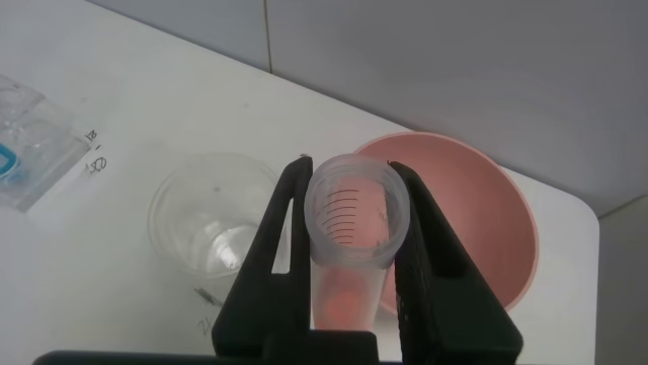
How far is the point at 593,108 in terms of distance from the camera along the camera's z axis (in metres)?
0.26

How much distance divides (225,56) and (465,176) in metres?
0.31

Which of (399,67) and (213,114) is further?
(213,114)

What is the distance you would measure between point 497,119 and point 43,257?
42.1cm

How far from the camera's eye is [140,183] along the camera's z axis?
31.3cm

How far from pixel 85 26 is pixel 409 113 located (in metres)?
0.42

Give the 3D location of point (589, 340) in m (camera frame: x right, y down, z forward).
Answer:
(0.222, 0.127, 0.269)

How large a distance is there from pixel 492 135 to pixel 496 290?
0.17 metres

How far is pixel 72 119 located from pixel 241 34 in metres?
0.20

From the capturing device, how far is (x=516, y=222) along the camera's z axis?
0.805 feet

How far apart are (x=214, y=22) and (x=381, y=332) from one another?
0.37 metres

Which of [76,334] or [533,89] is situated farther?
[533,89]

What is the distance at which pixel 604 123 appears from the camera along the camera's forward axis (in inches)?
10.52

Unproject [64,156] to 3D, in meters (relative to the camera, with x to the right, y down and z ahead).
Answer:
(-0.247, -0.028, 0.312)

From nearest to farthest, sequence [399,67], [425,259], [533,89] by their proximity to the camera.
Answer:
[425,259] < [533,89] < [399,67]

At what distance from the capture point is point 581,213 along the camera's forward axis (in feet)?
1.08

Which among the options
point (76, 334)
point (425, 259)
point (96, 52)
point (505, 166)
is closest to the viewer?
point (425, 259)

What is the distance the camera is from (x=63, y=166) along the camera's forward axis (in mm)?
311

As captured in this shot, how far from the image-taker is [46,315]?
25.1cm

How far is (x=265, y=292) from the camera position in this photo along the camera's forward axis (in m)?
0.07

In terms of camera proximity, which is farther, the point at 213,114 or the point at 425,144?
the point at 213,114

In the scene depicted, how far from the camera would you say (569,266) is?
300 mm

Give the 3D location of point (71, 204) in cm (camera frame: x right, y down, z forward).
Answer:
(-22.9, 1.7, 29.8)
